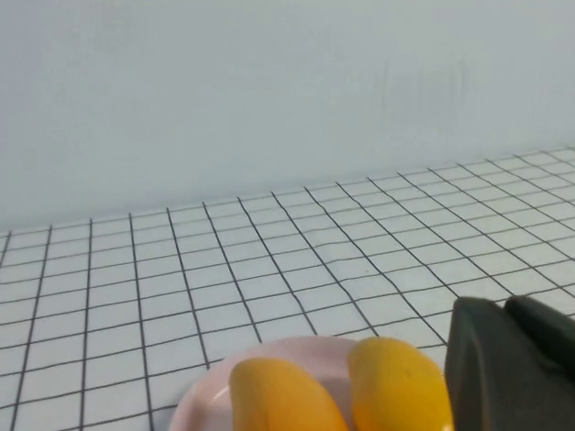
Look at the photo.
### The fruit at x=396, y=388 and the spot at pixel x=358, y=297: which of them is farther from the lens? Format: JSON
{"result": "spot at pixel x=358, y=297"}

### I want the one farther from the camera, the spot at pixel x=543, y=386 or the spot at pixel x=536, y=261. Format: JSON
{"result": "spot at pixel x=536, y=261"}

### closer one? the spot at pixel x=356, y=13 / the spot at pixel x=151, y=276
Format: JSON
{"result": "spot at pixel x=151, y=276"}

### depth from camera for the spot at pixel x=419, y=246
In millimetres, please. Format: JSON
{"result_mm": 617}

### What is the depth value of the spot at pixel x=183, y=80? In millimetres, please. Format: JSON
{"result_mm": 684}

